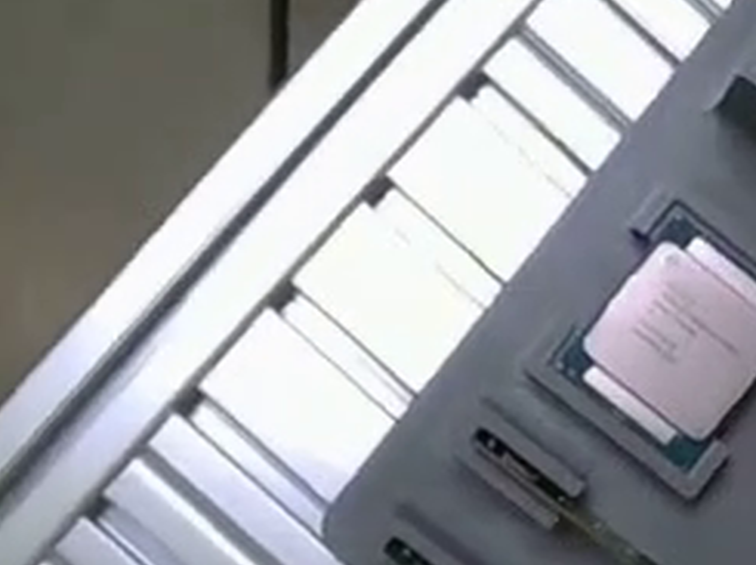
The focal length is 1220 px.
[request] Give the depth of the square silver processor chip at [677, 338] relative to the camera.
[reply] Estimated at 319 millimeters.
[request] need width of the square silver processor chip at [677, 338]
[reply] 42 millimeters
